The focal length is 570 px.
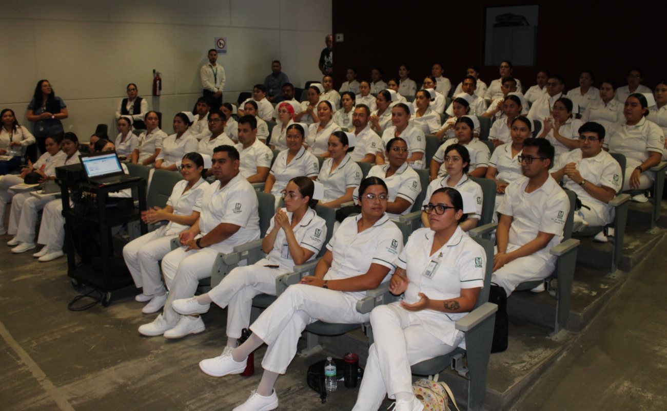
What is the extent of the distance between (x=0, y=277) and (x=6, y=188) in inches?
67.4

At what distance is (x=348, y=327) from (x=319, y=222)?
0.76m

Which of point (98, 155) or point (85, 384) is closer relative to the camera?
point (85, 384)

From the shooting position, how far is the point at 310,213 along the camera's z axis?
12.4 feet

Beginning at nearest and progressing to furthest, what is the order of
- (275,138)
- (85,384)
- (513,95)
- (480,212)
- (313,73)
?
(85,384)
(480,212)
(513,95)
(275,138)
(313,73)

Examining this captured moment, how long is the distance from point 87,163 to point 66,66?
18.7ft

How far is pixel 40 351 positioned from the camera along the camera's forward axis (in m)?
3.81

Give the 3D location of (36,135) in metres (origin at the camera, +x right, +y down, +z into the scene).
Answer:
(-4.50, -1.06, 8.66)

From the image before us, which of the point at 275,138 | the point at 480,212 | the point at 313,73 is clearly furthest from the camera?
the point at 313,73

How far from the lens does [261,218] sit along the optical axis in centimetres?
432

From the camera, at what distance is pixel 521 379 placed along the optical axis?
10.2 ft

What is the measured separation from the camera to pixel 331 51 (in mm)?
12727

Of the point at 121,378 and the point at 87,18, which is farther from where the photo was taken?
the point at 87,18

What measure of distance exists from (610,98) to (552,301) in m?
4.01

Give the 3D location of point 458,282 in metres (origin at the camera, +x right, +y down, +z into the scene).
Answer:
(0.66, 0.41, 3.01)

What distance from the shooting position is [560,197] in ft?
12.3

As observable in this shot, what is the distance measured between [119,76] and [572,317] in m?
8.87

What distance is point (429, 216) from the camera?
315 cm

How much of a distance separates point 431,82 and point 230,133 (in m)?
3.10

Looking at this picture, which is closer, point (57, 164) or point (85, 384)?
point (85, 384)

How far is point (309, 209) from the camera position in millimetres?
3811

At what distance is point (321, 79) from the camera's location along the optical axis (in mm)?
13883

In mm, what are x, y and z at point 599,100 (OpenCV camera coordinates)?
(3289, -1300, 7070)
